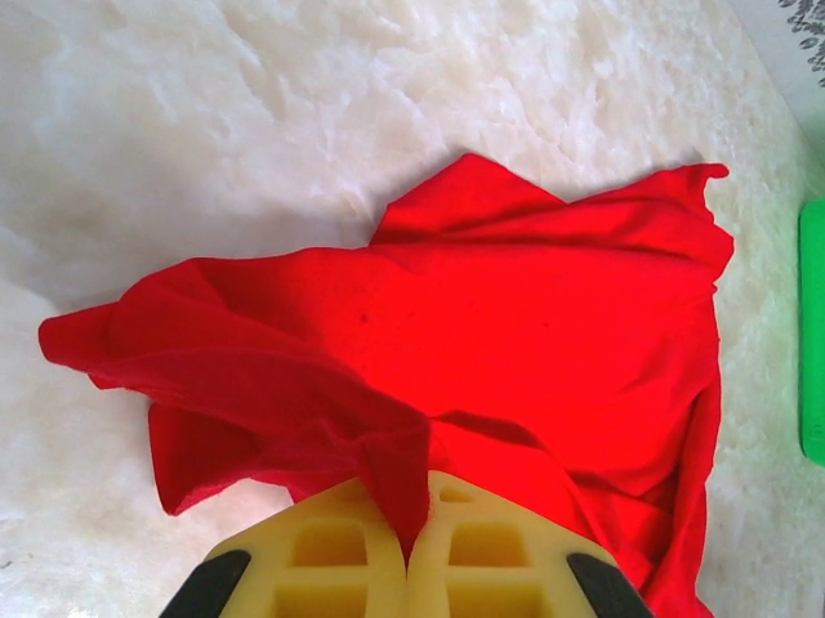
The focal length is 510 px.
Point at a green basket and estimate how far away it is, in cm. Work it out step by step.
Pixel: (812, 222)
Endpoints: (812, 202), (812, 458)
Size in pixels = 458 - 202 = 256 px
Real size ≈ 29.3 cm
Depth = focal length * real size / size in pixels = 510 * 29.3 / 256 = 58.4 cm
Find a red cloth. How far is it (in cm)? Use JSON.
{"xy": [517, 341], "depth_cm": 28.7}
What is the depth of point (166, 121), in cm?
20.5
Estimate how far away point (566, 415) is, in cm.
30.8
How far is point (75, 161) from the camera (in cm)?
18.6
